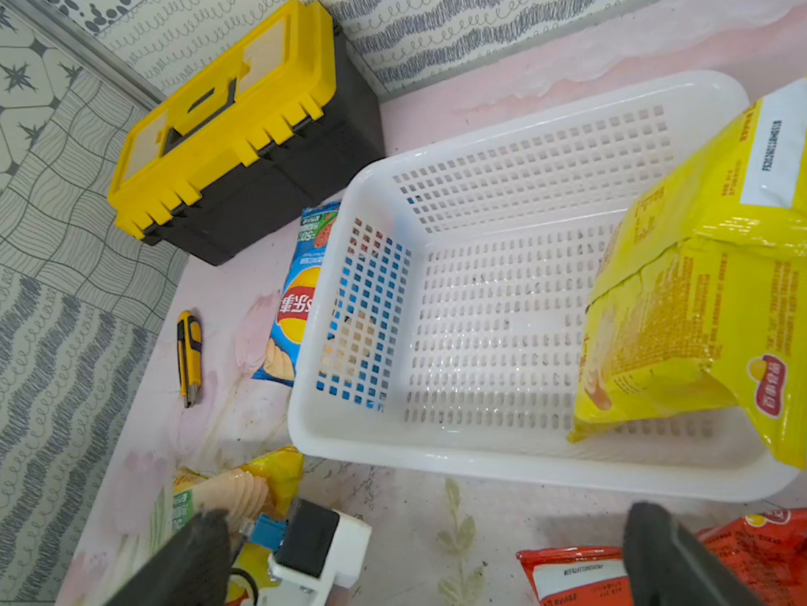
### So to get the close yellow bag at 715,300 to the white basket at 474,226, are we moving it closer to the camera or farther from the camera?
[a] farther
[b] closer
[a] farther

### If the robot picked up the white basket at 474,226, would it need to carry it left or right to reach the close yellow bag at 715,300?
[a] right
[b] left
[a] right

